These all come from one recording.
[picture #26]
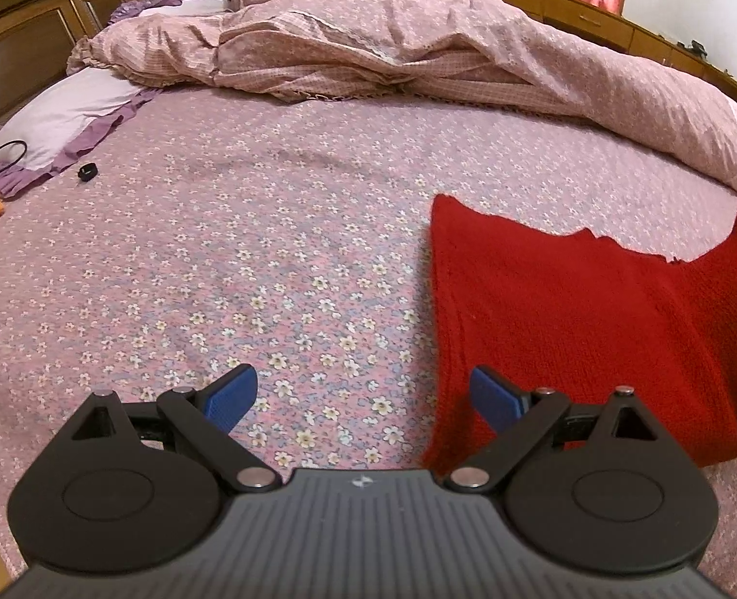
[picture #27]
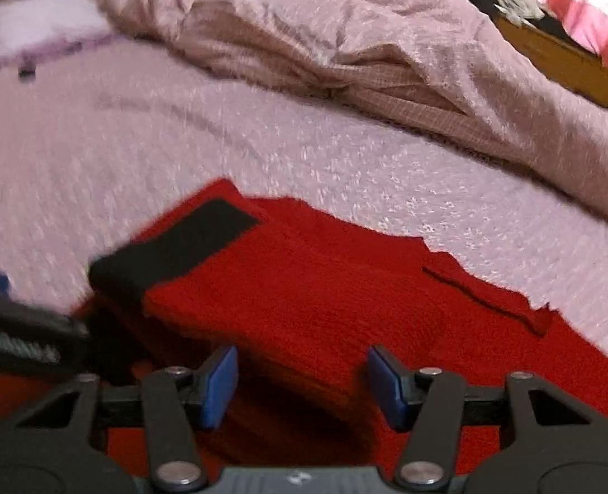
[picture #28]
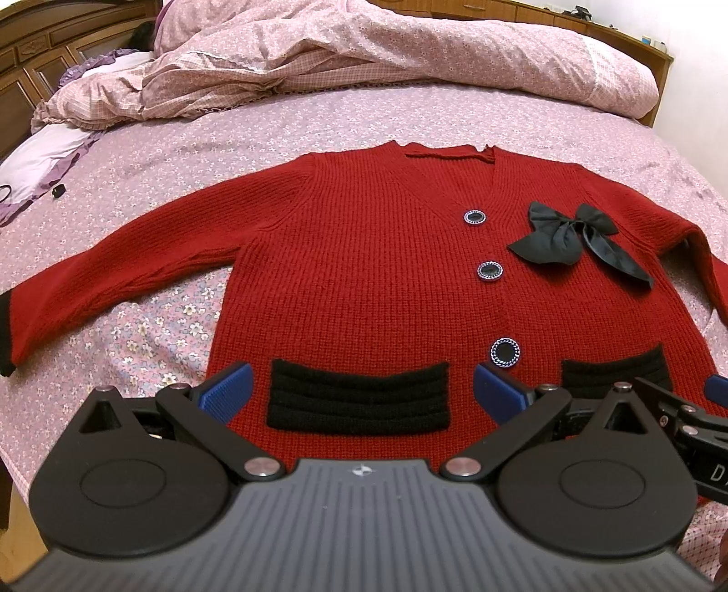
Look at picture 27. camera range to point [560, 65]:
69.3 inches
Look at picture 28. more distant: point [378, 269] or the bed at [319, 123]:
the bed at [319, 123]
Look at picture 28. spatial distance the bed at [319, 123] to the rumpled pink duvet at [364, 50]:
9.3 inches
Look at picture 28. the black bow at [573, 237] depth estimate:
11.5 inches
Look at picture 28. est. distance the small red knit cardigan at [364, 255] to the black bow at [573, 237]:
8.3 inches
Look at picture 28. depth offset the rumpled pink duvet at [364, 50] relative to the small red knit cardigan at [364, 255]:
11.6 inches
